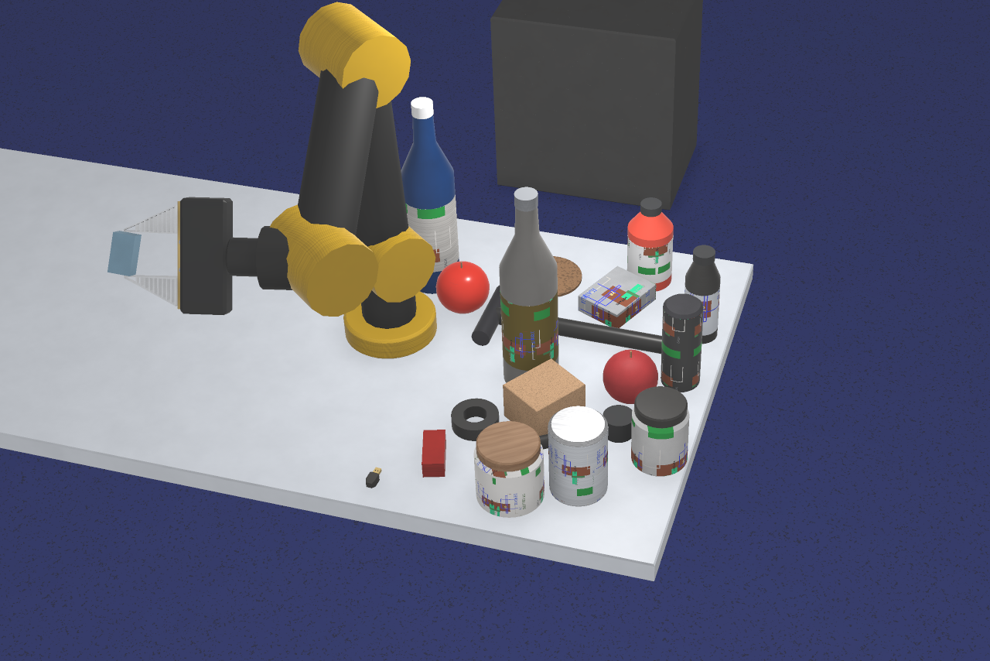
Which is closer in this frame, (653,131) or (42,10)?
(653,131)

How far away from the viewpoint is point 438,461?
2.209 m

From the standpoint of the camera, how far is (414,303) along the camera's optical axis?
241.9 cm

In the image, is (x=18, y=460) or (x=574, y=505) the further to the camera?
(x=18, y=460)

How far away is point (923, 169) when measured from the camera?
411.5cm

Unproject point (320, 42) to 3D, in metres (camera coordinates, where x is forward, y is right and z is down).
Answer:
(2.137, -0.216, -0.357)

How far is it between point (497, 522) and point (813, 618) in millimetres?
1082

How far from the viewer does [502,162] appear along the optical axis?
160.57 inches

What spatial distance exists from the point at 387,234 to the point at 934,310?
5.799 ft

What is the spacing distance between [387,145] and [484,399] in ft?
1.191

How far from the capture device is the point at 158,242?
2644 mm

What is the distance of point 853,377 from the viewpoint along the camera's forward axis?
139.31 inches

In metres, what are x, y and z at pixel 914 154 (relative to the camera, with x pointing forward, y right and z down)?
(4.165, 1.012, -0.424)

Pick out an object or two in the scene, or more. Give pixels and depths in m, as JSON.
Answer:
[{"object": "plug", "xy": [373, 477], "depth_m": 2.205}, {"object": "bottle", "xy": [650, 244], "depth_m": 2.451}]

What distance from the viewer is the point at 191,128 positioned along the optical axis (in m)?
4.376

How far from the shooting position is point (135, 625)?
3.084 metres

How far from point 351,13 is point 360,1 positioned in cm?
277.5

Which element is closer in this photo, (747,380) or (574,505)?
(574,505)
